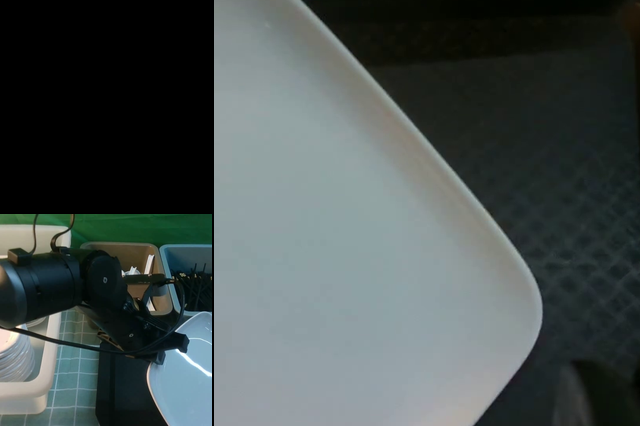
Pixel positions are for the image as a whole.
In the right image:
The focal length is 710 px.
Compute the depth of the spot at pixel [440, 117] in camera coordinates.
approx. 38.9 cm
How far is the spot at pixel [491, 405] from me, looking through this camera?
approx. 34.0 cm
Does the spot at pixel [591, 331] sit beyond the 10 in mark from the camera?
yes
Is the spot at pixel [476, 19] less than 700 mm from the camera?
yes
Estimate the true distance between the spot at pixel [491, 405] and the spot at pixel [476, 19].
approx. 21.0 cm
